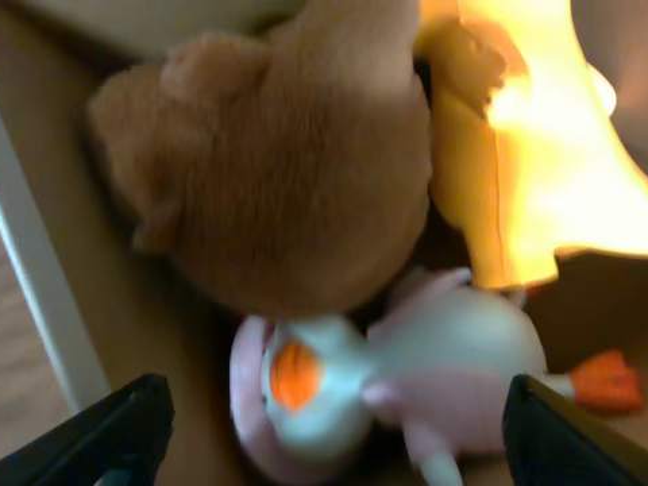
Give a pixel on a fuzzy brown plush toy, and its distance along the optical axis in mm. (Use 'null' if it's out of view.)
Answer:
(274, 162), 112 mm
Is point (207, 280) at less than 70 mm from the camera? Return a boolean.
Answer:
False
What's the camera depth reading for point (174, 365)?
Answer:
123 mm
